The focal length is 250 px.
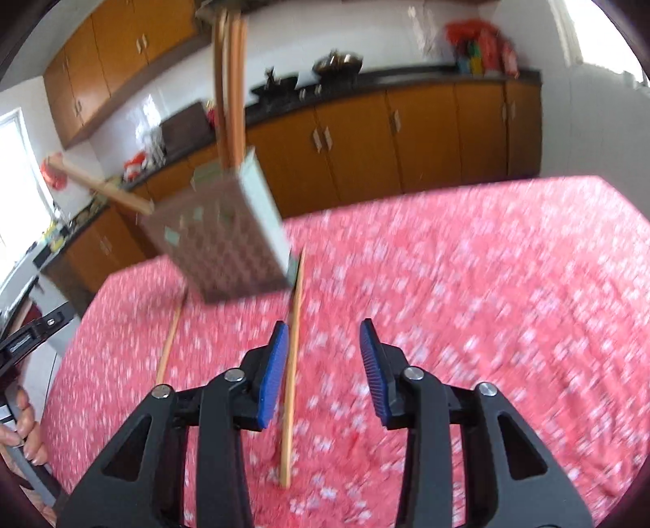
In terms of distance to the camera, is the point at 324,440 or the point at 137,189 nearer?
the point at 324,440

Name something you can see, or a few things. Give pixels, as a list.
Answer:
- loose chopstick [291, 365]

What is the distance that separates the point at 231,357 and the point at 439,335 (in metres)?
0.20

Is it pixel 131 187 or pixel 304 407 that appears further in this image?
pixel 131 187

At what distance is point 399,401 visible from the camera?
6.8cm

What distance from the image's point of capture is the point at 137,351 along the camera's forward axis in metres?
0.26

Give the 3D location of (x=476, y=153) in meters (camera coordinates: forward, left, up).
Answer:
(1.238, -0.944, 0.684)

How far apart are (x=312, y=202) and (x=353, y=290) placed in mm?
1267

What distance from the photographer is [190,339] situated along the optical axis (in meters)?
0.26

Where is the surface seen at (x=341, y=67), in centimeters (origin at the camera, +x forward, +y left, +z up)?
(109.4, -9.3, 110.8)

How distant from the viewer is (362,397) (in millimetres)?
169

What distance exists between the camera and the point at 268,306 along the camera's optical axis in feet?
0.89

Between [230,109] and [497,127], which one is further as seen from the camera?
[497,127]

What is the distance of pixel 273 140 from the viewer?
119.9 centimetres

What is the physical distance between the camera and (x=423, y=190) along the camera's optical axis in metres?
1.42

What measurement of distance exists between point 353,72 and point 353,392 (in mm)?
1577

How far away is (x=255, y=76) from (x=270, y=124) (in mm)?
684

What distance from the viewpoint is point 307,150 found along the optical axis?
124.9cm
